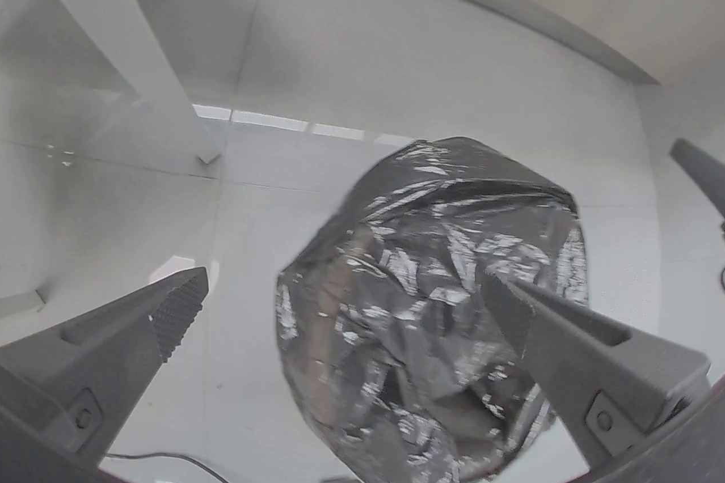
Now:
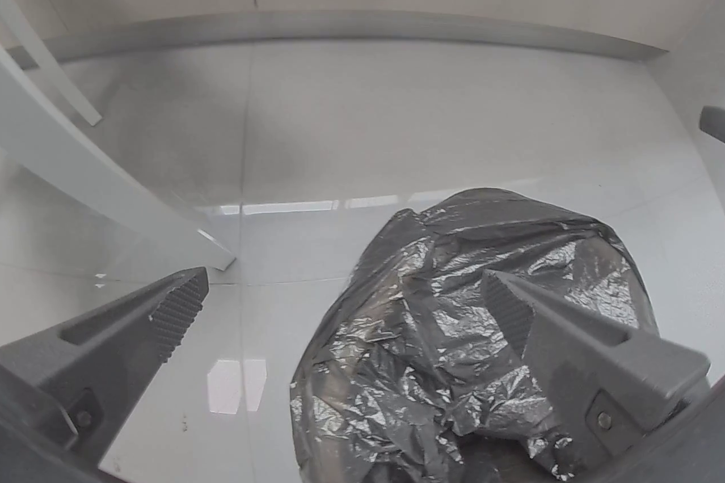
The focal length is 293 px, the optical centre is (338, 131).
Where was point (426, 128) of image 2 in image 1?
[421, 74]
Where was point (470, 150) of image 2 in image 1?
[456, 106]
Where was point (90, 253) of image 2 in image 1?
[70, 128]
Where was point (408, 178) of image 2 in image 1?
[395, 115]
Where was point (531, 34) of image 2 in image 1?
[542, 19]
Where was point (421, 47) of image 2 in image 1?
out of view
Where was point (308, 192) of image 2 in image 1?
[299, 105]
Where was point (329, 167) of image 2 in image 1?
[324, 86]
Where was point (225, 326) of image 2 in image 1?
[198, 217]
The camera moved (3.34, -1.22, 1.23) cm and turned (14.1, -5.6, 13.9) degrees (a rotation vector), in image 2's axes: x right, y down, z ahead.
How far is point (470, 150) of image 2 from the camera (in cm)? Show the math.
Match in image 1: (456, 106)
Lens distortion: too large to triangulate
Estimated depth ≈ 48.3 cm
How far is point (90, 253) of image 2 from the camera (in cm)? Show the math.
Match in image 1: (70, 128)
Lens distortion: too large to triangulate
Estimated depth ≈ 32.9 cm
